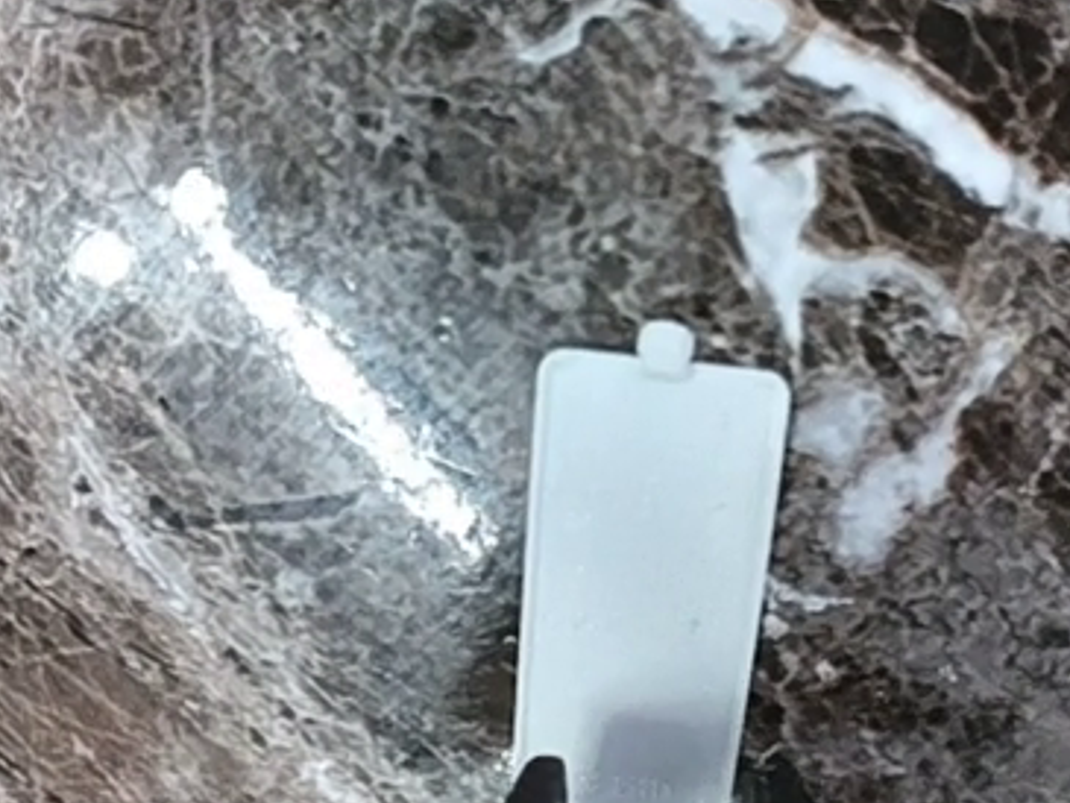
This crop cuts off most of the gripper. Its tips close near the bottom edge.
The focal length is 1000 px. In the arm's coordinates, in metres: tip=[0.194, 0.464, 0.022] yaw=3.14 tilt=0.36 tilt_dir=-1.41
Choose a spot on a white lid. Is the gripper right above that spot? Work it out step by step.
White lid: at (658, 452)
Going straight down, the gripper lands at: (660, 764)
Error right in the image ≈ 0.000 m
Error up in the image ≈ 0.035 m
Image right, in the arm's axes = (cos(yaw), sin(yaw)) = (cos(3.14), sin(3.14)) = (-1.000, 0.002)
Image up, in the arm's axes = (-sin(yaw), cos(yaw)) = (-0.002, -1.000)
Move = error right * image right + error up * image up = 0.000 * (-1.000, 0.002) + 0.035 * (-0.002, -1.000) = (0.000, -0.035) m
Goal = tip + move = (0.194, 0.464) + (0.000, -0.035) = (0.194, 0.429) m
Distance to move = sqrt(0.000^2 + (-0.035)^2) = 0.035 m
Lined up (within 0.02 m)? 0.035 >= 0.02, so no
